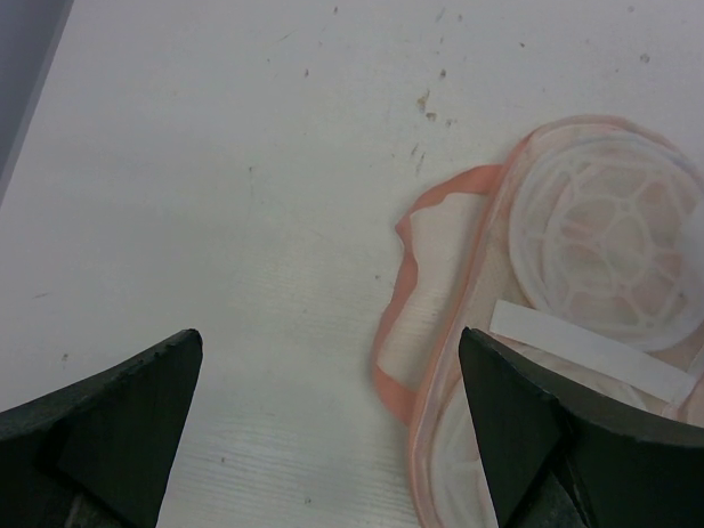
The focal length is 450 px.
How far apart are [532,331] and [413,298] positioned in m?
0.080

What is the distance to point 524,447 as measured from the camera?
0.096 metres

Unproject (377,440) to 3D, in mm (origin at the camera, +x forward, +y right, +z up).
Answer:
(292, 17, -116)

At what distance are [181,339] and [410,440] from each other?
17.1cm

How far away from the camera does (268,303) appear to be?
0.312 m

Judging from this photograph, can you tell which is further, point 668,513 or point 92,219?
point 92,219

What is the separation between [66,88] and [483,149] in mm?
328

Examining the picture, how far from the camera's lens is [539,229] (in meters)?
0.288

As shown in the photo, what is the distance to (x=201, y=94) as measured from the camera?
1.141 ft

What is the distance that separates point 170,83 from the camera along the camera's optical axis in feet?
1.149

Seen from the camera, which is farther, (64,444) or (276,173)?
(276,173)

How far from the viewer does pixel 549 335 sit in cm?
27.7

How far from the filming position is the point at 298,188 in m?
0.330

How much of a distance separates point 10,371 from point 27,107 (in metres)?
0.201

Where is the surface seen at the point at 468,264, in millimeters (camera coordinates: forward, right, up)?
(306, 80, 0)

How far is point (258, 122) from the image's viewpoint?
1.121ft

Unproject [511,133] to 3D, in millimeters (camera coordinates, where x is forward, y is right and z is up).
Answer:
(336, 122, 99)

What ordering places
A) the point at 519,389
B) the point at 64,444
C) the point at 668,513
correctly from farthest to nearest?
the point at 519,389 > the point at 64,444 > the point at 668,513

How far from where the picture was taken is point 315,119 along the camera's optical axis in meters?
0.341

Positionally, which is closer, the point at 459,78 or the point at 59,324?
the point at 59,324

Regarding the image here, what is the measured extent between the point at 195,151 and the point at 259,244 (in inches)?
3.54

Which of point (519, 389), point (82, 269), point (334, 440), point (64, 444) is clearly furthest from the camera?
point (82, 269)

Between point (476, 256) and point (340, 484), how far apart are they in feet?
0.568
